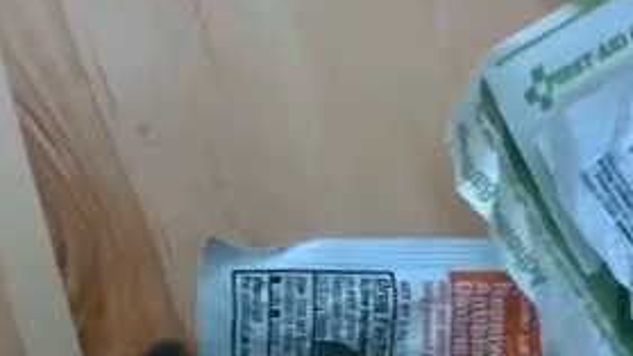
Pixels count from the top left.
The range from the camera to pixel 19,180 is 3 inches.
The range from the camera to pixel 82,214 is 3 inches.
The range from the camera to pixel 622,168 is 4 inches.
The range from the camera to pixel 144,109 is 3 inches.
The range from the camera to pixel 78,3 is 3 inches.
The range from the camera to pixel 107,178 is 3 inches.
